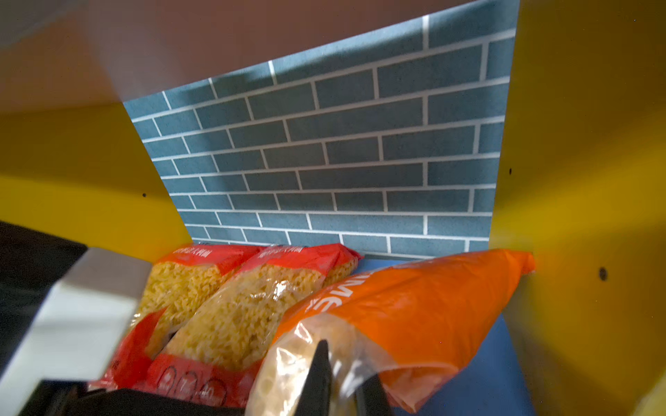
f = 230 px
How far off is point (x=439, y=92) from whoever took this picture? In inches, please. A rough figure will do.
12 inches
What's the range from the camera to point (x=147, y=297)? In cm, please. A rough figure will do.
29 centimetres
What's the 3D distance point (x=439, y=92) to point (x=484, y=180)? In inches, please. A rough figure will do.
5 inches
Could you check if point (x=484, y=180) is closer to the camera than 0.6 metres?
yep
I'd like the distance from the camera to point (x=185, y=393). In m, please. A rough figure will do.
0.19 metres
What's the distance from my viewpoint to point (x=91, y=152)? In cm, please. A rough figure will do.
31 centimetres
